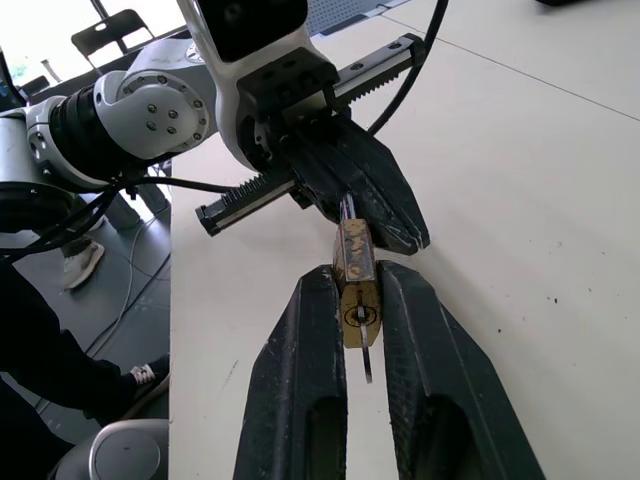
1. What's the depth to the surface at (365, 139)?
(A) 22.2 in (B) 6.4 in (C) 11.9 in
(B)
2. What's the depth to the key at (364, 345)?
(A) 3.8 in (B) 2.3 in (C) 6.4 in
(A)
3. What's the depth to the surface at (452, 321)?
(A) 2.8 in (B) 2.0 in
(A)
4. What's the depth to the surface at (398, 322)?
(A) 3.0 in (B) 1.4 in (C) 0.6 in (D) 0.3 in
(A)
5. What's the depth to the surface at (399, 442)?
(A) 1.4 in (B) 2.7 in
(B)
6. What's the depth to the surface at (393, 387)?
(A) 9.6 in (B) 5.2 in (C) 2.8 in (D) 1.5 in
(C)
